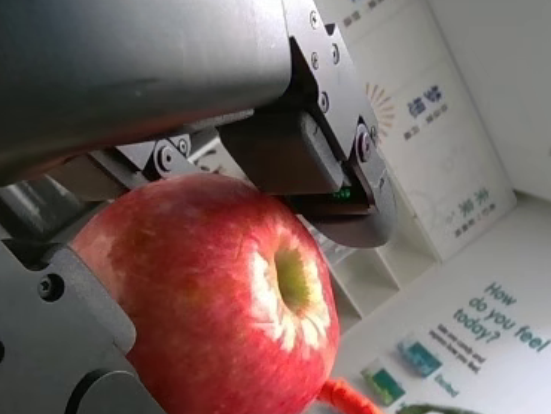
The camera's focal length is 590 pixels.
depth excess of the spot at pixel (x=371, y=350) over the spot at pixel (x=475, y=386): 68 cm.
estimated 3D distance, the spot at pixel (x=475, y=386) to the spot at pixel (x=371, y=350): 82 cm.
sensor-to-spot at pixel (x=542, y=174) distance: 370 cm.
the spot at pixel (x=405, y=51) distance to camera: 368 cm.
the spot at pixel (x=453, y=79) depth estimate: 380 cm.
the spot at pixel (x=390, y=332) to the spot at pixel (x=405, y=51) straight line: 178 cm.
